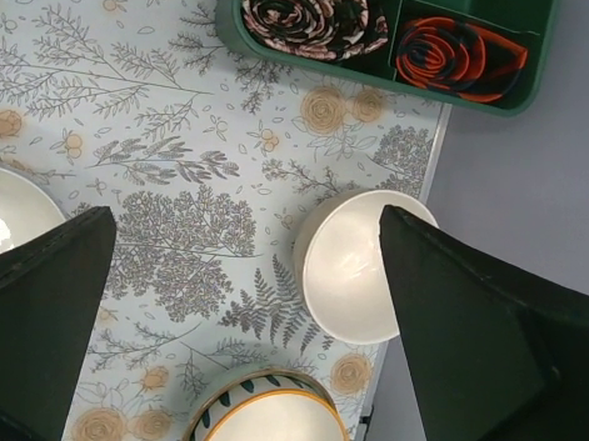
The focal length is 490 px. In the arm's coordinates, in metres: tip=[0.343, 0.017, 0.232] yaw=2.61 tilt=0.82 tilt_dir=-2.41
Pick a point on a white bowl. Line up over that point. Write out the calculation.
White bowl: pixel (340, 272)
Spot straight below the gripper: (155, 152)
Error right in the picture: about 0.150 m
Error up in the picture: about -0.105 m
Picture right, in the arm's axes = (cos(yaw), sin(yaw)) = (cos(2.61), sin(2.61)) = (-0.862, 0.507)
Picture up, in the arm's axes = (-sin(yaw), cos(yaw)) = (-0.507, -0.862)
Move = error right * picture right + error up * picture up = 0.150 * (-0.862, 0.507) + (-0.105) * (-0.507, -0.862) = (-0.076, 0.167) m
New position = tip + move = (0.343, 0.017) + (-0.076, 0.167) = (0.267, 0.184) m
Distance to move = sqrt((-0.076)^2 + 0.167^2) = 0.183 m
Already lined up (within 0.02 m)? 0.183 >= 0.02, so no
